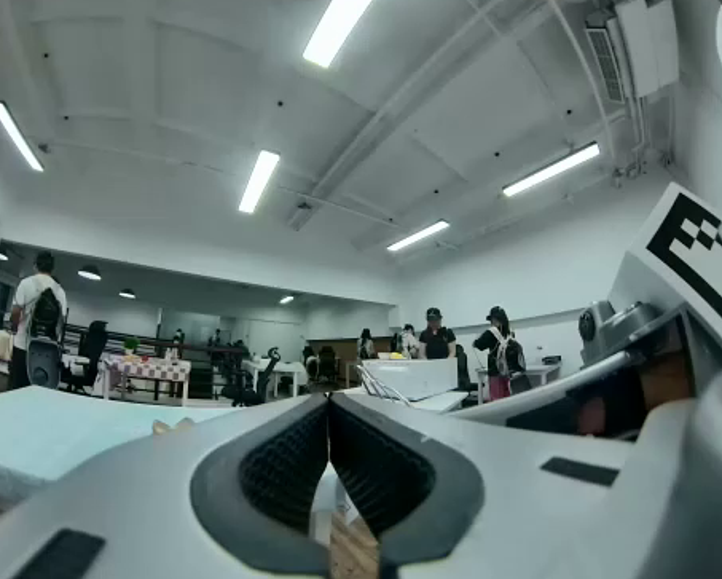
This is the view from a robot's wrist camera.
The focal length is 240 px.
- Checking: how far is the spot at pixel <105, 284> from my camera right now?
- roughly 148.4 in
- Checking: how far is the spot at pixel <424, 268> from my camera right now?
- roughly 206.5 in
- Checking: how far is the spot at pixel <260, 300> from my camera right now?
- roughly 204.1 in
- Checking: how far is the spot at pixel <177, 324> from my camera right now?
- roughly 176.1 in
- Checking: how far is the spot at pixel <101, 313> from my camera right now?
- roughly 143.6 in
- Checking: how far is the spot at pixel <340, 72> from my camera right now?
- roughly 71.3 in
